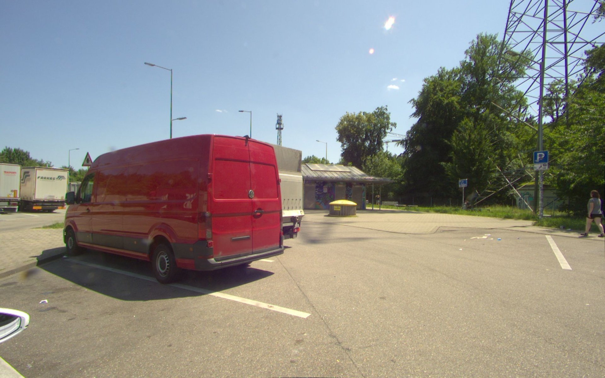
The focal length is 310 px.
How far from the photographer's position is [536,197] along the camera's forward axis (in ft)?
100

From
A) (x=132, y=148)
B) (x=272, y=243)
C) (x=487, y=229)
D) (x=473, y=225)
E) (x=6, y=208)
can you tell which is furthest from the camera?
(x=6, y=208)

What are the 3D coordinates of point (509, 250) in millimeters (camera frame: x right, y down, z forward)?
(5839, 1518, 8732)

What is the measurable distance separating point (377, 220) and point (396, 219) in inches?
70.8

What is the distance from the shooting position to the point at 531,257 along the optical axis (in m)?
7.78

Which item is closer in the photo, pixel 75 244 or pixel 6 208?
pixel 75 244

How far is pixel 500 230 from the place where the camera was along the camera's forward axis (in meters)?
14.1

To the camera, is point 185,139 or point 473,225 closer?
point 185,139

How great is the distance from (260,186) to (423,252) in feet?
16.9

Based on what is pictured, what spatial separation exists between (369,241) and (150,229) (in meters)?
7.33

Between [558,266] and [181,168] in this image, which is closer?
[181,168]

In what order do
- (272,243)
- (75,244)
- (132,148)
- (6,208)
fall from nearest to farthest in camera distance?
1. (272,243)
2. (132,148)
3. (75,244)
4. (6,208)

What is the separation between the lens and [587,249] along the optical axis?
8.87 metres

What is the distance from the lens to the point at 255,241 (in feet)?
18.2

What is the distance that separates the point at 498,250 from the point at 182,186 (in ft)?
27.7

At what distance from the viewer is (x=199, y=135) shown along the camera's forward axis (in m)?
5.19

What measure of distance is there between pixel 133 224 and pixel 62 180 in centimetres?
2969

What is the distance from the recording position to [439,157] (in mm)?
52285

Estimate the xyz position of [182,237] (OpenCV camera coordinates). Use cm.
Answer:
(-199, 69, 513)

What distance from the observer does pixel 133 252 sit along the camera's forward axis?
609 cm

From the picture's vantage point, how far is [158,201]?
555 cm

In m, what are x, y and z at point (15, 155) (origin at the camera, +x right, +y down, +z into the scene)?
(-61.69, -8.20, 66.37)

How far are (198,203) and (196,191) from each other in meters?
0.21
